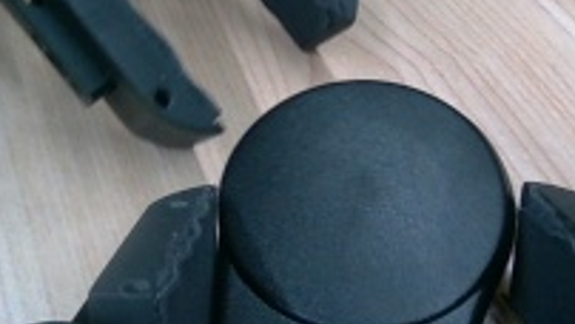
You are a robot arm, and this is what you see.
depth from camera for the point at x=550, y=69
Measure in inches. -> 5 inches
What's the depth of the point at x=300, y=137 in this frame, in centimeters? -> 10 centimeters
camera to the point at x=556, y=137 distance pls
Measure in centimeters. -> 12 centimeters
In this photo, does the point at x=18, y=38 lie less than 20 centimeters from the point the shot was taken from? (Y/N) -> Y
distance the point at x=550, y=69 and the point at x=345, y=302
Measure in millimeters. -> 82 millimeters
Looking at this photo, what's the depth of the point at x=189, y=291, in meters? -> 0.07 meters
